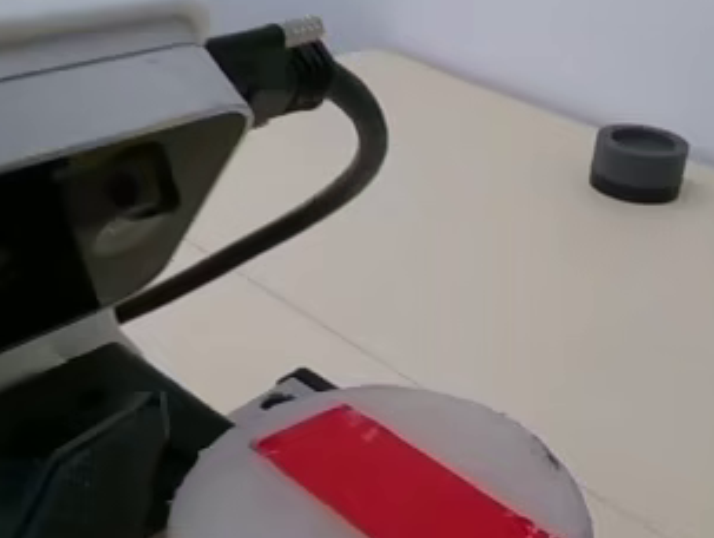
Input: For the surface at [389, 355] and the surface at [543, 517], which is farther from the camera? Tell me briefly.
Output: The farther one is the surface at [389, 355].
Input: For the surface at [201, 31] and the surface at [463, 491], which is farther from the camera? Tell me briefly.
Output: The farther one is the surface at [201, 31].
Input: Please report the distance between the lens and the surface at [276, 489]. No need to be exact. Tell me briefly.
Output: The depth is 90 mm.
Input: Estimate depth: the surface at [239, 525]. No need to be exact. Tell me briefly.
Output: 86 mm.
Input: How far do you reckon the surface at [239, 525] is from the surface at [201, 31]? No need to be exact. Tell me briefly.
Output: ~56 mm
